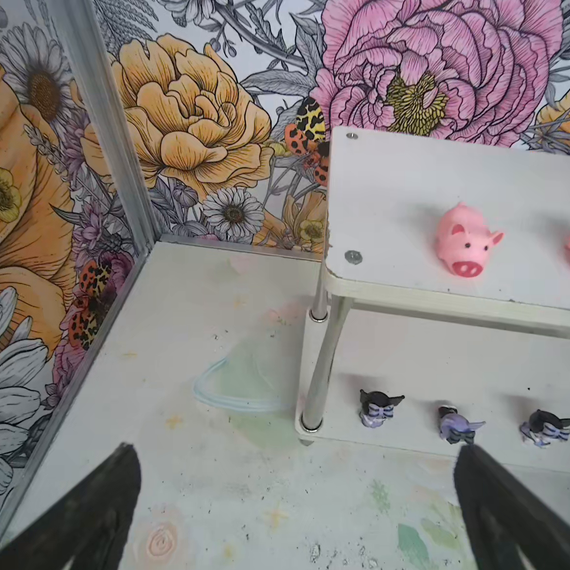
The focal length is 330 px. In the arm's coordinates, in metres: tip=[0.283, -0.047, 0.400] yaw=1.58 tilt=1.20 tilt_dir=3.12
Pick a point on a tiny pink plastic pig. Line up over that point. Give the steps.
Tiny pink plastic pig: pixel (465, 241)
Going straight down, the gripper lands at: (271, 564)
Offset right in the image ~ 0.106 m
Offset up in the image ~ 0.124 m
Image right, in the arm's axes = (cos(yaw), sin(yaw)) = (cos(1.58), sin(1.58)) = (-0.009, 1.000)
Image up, in the arm's axes = (-sin(yaw), cos(yaw)) = (-1.000, -0.009)
Move = offset right * image right + offset up * image up = 0.106 * (-0.009, 1.000) + 0.124 * (-1.000, -0.009) = (-0.125, 0.105) m
Target = tip + move = (0.283, -0.047) + (-0.125, 0.105) = (0.158, 0.058) m
Distance to move = sqrt((-0.125)**2 + 0.105**2) = 0.163 m
Lined up before the move (within 0.02 m)? 0.163 >= 0.02, so no
